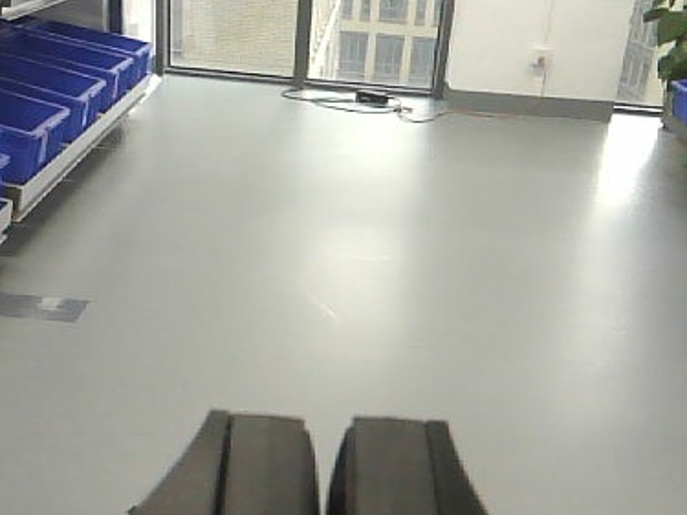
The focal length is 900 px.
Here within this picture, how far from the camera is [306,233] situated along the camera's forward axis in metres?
2.84

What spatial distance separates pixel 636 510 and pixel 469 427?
352mm

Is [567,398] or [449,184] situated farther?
[449,184]

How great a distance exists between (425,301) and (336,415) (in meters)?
0.66

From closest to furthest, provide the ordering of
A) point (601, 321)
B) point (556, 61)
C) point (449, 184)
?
point (601, 321) → point (449, 184) → point (556, 61)

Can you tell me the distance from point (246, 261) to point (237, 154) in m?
1.17

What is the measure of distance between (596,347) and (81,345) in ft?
4.05

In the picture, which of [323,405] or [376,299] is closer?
[323,405]

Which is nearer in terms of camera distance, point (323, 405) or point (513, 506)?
point (513, 506)

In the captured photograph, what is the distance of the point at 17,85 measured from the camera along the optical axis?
274.7 cm

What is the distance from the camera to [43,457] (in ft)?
5.33

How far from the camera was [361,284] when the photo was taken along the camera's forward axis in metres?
2.49

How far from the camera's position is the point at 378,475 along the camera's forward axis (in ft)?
0.34

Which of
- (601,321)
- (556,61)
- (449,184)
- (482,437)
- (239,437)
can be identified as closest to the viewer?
(239,437)

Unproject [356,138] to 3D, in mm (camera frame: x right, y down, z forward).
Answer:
(60, -530, 4061)

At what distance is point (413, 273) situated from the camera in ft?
8.53

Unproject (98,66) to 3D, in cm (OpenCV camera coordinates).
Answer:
(-93.0, -72.4, 343.7)

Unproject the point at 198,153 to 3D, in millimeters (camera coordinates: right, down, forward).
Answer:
(-580, -420, 3645)

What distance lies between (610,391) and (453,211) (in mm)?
1238

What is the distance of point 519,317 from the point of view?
2383 millimetres

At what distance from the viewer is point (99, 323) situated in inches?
83.96

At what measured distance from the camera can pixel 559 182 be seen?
365.8 cm

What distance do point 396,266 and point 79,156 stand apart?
106.9 cm
